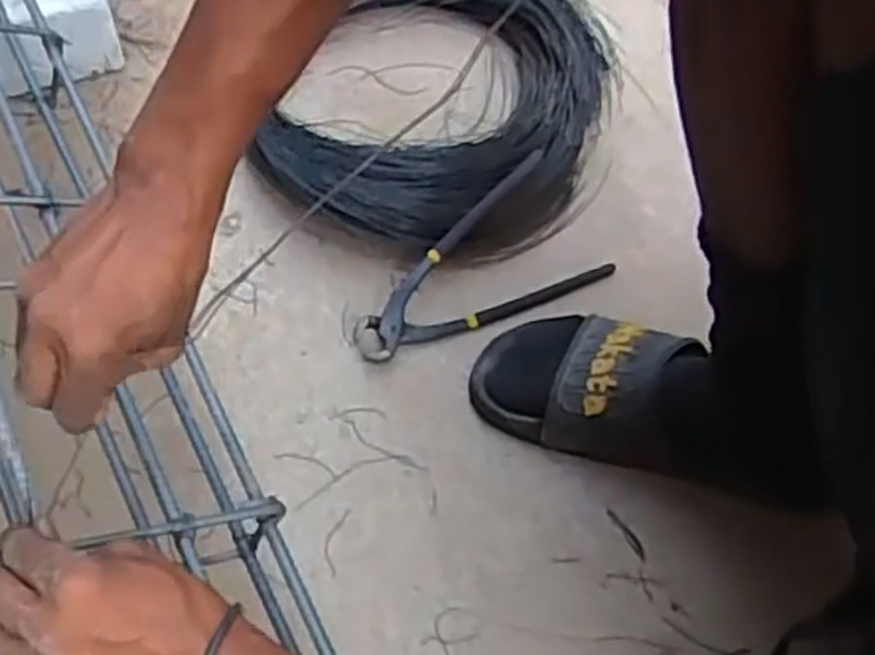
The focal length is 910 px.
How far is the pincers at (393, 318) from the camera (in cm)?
71.7
